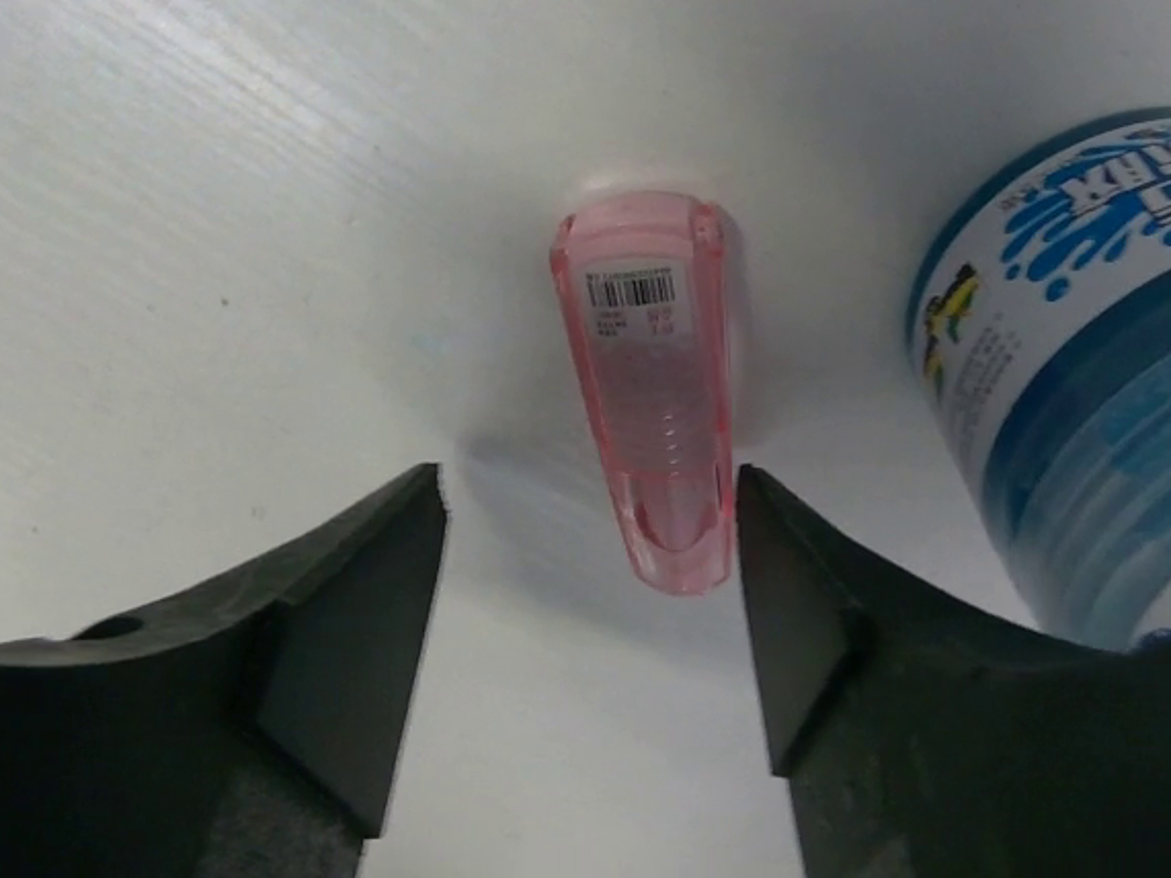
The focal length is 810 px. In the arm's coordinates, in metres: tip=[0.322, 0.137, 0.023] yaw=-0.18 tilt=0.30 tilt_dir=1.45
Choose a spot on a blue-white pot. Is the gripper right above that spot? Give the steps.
Blue-white pot: pixel (1094, 407)
Going straight down, the gripper lands at: (590, 452)
Offset right in the picture ≈ 0.059 m
Offset up in the picture ≈ 0.047 m
Picture right, in the arm's axes = (cos(yaw), sin(yaw)) = (cos(-0.18), sin(-0.18)) = (0.984, -0.179)
Picture up, in the arm's axes = (-sin(yaw), cos(yaw)) = (0.179, 0.984)
Move = offset right · picture right + offset up · picture up = 0.059 · (0.984, -0.179) + 0.047 · (0.179, 0.984) = (0.066, 0.036) m
Goal = tip + move = (0.322, 0.137) + (0.066, 0.036) = (0.388, 0.173) m
Distance to move = √(0.066² + 0.036²) = 0.075 m
Lined up (within 0.02 m)? 0.075 ≥ 0.02, so no
